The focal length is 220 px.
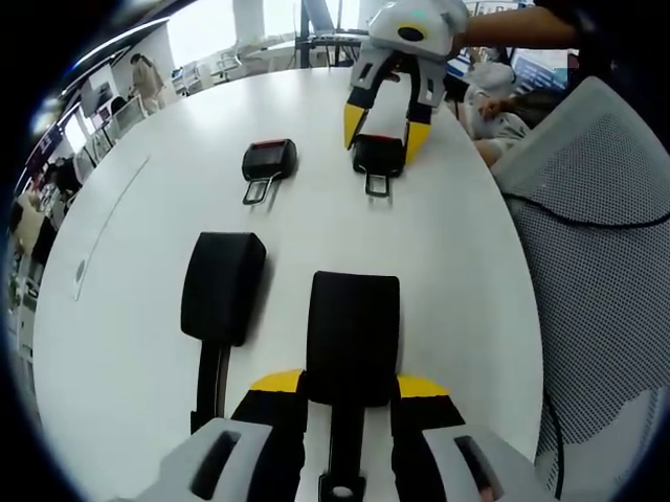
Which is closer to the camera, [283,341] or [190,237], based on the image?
[283,341]

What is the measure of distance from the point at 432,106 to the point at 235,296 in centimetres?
24.0

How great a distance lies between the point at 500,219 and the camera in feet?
0.616

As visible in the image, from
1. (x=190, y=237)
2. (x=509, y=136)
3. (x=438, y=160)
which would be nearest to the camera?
(x=190, y=237)

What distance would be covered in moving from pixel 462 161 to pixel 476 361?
23.0 centimetres

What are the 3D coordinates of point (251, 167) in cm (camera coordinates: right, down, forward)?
(-8.9, -9.6, 18.5)

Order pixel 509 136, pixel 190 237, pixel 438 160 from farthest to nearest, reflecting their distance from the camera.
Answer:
1. pixel 509 136
2. pixel 438 160
3. pixel 190 237

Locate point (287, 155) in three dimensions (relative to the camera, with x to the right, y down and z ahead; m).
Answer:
(-0.055, -0.108, 0.189)

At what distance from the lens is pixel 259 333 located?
136 mm

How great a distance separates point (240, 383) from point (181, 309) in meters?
0.063

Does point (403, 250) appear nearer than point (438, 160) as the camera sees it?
Yes

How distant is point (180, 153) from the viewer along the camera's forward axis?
240 mm

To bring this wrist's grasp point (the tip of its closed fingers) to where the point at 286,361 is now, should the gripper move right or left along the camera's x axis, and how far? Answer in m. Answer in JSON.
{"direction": "left", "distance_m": 0.040}

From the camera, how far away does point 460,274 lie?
0.159 meters

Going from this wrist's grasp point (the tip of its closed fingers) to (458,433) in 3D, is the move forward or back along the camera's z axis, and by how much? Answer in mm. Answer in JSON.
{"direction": "back", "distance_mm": 63}

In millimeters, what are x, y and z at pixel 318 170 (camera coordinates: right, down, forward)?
(-25, -96, 206)

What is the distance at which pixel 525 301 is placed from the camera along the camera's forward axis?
14.9cm

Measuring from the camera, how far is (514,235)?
0.179 meters

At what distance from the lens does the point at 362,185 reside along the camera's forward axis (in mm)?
198

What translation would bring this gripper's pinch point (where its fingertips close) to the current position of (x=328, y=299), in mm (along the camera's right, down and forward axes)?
(-12, -41, 1)

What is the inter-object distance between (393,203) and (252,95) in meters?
0.411

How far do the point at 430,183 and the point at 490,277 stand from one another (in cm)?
11.1

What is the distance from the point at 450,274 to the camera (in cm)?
15.9

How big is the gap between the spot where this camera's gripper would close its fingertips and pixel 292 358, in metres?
0.039

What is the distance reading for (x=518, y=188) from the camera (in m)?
0.189

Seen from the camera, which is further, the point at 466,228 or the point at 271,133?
the point at 271,133

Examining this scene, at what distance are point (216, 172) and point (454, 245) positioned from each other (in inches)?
10.38
